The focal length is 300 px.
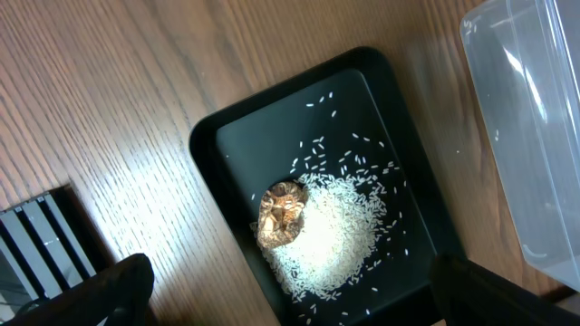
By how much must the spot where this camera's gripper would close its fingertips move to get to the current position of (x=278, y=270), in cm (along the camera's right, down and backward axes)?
(-1.3, 7.6, -20.7)

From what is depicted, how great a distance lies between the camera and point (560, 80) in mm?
212

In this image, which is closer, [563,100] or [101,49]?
[563,100]

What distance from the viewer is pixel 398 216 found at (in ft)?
1.019

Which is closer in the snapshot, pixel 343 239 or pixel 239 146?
pixel 239 146

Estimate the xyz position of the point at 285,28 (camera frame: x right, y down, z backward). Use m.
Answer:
(-0.006, -0.129, -0.280)

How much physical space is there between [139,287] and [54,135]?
0.258 meters

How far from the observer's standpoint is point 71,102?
0.267 metres

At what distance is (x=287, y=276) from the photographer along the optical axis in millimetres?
304

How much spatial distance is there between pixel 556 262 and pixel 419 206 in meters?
0.141

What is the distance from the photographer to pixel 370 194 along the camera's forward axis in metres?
0.304

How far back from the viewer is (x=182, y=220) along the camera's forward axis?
28.9cm

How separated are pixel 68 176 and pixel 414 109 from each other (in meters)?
0.345

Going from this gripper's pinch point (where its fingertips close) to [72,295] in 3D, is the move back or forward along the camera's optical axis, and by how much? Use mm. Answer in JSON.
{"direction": "back", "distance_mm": 31}

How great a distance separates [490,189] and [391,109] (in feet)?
0.506

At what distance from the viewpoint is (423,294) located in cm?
31.8

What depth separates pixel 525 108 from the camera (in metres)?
0.255

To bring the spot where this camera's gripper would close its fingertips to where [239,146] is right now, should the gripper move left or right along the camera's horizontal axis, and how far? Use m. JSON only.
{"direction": "left", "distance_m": 0.049}

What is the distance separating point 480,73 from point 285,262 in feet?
0.906

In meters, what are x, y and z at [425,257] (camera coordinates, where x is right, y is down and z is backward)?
(0.146, 0.103, -0.320)

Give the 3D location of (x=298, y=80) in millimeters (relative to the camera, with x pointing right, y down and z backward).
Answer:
(6, -74, -260)

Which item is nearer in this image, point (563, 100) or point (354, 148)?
point (563, 100)

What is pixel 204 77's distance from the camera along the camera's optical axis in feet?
0.908

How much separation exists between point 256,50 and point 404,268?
274 mm

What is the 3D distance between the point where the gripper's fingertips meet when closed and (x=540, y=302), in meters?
0.063
